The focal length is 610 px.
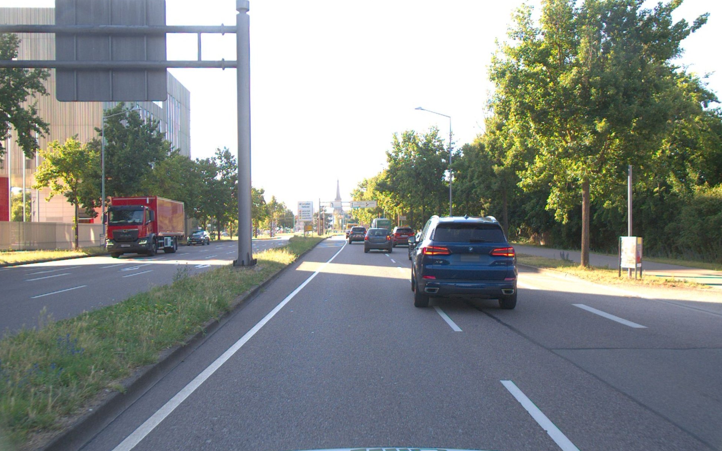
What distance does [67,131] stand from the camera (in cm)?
6321

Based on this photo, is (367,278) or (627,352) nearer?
(627,352)

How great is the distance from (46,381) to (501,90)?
1806cm

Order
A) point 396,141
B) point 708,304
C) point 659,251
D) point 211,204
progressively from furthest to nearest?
1. point 211,204
2. point 396,141
3. point 659,251
4. point 708,304

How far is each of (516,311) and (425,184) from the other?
1622 inches

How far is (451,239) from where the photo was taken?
10.7m

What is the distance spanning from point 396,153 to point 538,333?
205ft

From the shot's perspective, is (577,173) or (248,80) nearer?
(248,80)

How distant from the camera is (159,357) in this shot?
6.09 m

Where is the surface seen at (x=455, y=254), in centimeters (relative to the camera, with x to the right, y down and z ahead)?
(164, 48, 1058)

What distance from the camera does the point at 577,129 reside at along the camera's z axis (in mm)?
20780

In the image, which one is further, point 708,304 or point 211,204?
point 211,204

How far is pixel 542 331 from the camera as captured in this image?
30.5ft

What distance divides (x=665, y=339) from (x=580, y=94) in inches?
454

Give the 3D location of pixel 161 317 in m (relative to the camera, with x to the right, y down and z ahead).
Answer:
(-2.68, 1.18, 8.21)

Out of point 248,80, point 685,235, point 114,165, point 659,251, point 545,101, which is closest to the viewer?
point 248,80

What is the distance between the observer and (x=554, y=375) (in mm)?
6576

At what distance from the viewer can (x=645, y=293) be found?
14.9 meters

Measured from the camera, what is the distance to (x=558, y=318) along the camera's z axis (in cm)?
1069

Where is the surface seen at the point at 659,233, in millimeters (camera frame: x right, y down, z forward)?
(15564, 398, 31624)

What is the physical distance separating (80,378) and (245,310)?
591 cm

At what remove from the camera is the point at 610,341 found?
850 centimetres

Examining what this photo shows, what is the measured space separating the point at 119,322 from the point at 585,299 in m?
10.0
